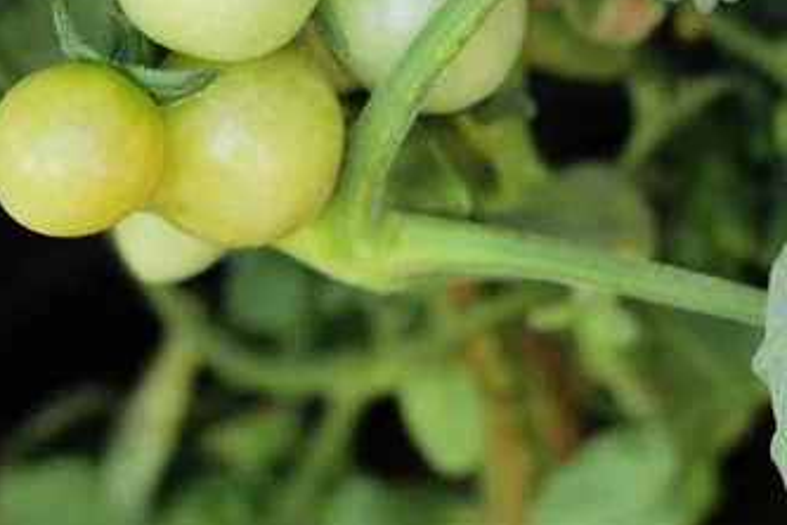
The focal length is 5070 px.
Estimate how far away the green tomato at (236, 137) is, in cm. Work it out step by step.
Opposite edges: (257, 60), (257, 248)
Real size ≈ 2.3 cm
Size in pixels = 248 - 60 = 188 px
Depth = focal length * real size / size in pixels = 5070 * 2.3 / 188 = 62.0 cm
